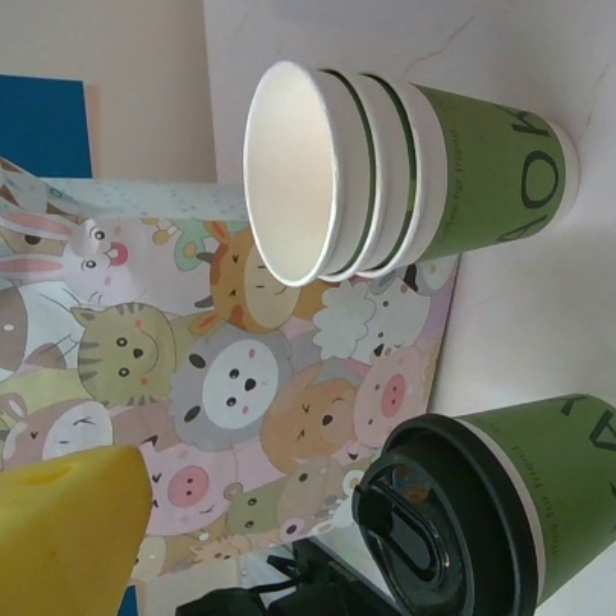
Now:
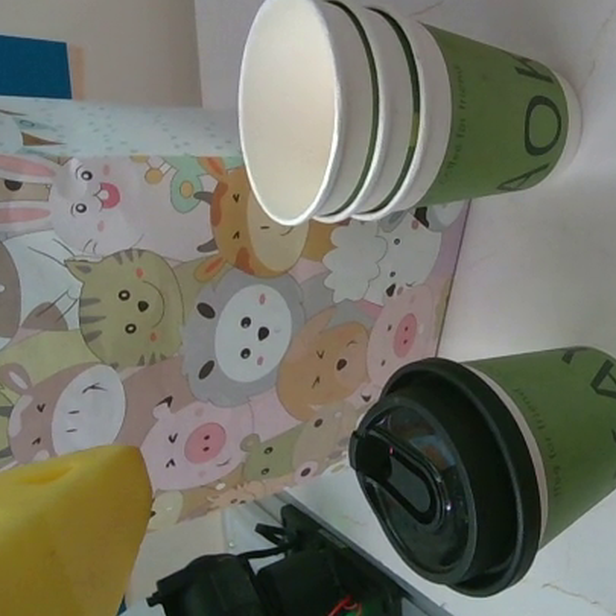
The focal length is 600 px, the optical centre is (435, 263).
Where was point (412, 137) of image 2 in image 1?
[410, 202]
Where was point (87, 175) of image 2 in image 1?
[100, 235]
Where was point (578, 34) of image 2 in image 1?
[574, 86]
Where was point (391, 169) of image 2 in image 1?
[390, 231]
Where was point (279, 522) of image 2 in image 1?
[291, 554]
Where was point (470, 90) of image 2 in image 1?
[466, 152]
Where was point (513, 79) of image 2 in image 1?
[509, 137]
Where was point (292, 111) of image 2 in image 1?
[295, 170]
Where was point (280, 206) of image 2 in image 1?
[284, 267]
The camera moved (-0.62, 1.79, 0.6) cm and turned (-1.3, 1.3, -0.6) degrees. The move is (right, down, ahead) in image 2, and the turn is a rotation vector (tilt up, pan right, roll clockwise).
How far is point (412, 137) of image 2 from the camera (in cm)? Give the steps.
Match in image 1: (410, 202)
Lens distortion: small
Corrected for the turn = (410, 202) rotated by (1.3, -1.3, 0.6) degrees = (397, 188)
Shift in y = 188 - 137 = 51 px
Pixels from centre = 188 - 263 = -75 px
Depth = (focal length × move down - pixels from centre × move ahead) / shift = (600 × 1.79 - (-75) × 0.6) / 51 = (1074 - (-45)) / 51 = 1119 / 51 = 21.9 cm
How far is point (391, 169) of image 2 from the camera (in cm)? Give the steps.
Match in image 1: (390, 231)
Lens distortion: small
Corrected for the turn = (390, 231) rotated by (1.3, -1.3, 0.6) degrees = (377, 217)
Shift in y = 217 - 169 = 48 px
Pixels from centre = 217 - 263 = -46 px
Depth = (focal length × move down - pixels from centre × move ahead) / shift = (600 × 1.79 - (-46) × 0.6) / 48 = (1074 - (-27.6)) / 48 = 1101.6 / 48 = 22.9 cm
